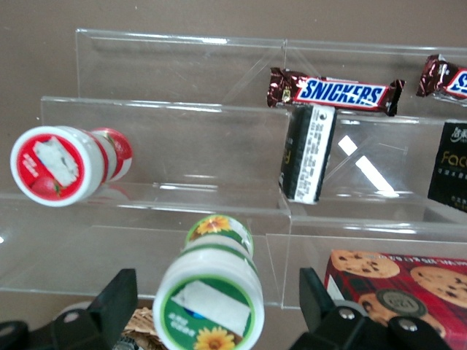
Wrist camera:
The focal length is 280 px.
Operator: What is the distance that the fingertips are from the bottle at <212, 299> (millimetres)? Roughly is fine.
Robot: 23 mm
